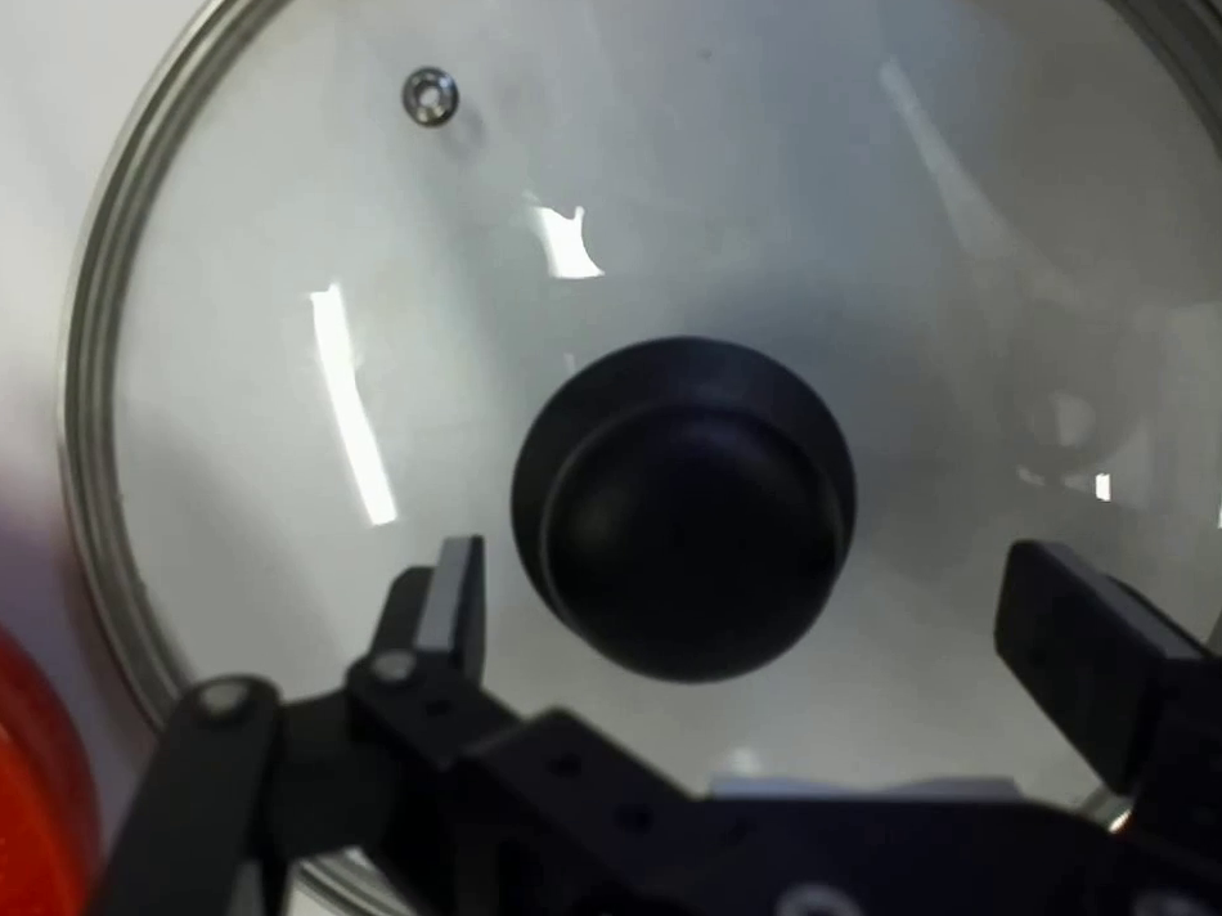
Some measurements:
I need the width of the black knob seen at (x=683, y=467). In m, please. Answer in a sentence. Edge to edge, the black knob seen at (x=683, y=467) spans 0.056 m.
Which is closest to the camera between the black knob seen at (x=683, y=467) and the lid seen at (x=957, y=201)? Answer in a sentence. Depth-wise, of the black knob seen at (x=683, y=467) and the lid seen at (x=957, y=201), the nearer is the black knob.
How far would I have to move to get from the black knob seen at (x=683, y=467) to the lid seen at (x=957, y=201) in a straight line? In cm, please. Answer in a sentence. The estimated distance from the lid seen at (x=957, y=201) to the black knob seen at (x=683, y=467) is 8.7 cm.
